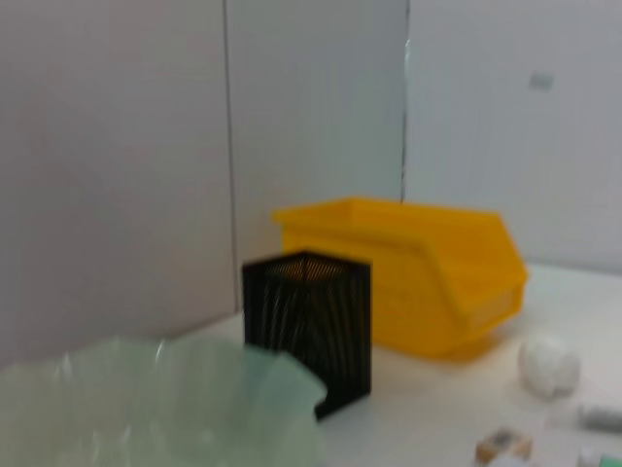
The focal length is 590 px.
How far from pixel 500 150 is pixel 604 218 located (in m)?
0.17

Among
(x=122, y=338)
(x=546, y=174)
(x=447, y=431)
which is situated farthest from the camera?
(x=546, y=174)

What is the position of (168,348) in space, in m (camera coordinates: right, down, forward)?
(-0.099, 0.082, 0.434)

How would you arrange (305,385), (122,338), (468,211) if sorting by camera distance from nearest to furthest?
(305,385)
(122,338)
(468,211)

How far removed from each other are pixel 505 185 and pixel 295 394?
0.62 m

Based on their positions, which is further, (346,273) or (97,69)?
(97,69)

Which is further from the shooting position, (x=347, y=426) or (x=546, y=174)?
(x=546, y=174)

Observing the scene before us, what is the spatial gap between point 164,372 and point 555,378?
11.61 inches

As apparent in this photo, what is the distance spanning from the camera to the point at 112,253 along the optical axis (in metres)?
0.52

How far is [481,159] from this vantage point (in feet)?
2.95

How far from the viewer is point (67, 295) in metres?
0.49

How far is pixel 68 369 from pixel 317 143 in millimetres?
442

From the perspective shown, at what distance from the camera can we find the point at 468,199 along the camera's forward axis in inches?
36.34

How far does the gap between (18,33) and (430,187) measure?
662 mm

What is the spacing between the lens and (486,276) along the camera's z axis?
60.9 cm

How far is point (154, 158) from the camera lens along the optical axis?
0.55 meters

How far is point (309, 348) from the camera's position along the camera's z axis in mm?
417

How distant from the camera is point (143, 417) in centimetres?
42.3

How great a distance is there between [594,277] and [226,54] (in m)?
0.57

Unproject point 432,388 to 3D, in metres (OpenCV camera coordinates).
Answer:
(0.105, 0.125, 0.489)

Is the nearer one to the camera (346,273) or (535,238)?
(346,273)

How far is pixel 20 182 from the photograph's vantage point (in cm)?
45.2

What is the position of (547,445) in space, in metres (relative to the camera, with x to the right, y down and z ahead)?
(0.165, 0.142, 0.406)
